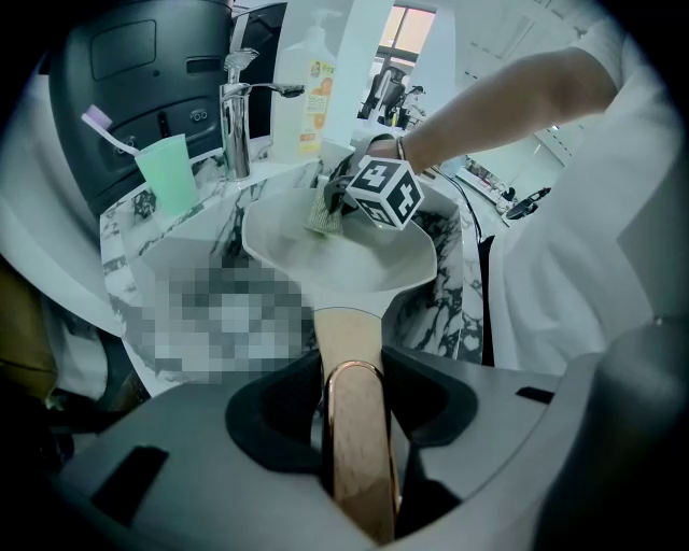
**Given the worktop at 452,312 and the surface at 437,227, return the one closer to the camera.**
worktop at 452,312

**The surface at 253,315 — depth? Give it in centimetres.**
23.7

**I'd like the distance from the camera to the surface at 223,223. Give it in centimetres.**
21.2

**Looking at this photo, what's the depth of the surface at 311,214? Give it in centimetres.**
33.9

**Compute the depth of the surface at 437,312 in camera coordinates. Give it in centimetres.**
16.4

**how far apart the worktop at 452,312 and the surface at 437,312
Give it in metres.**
0.028

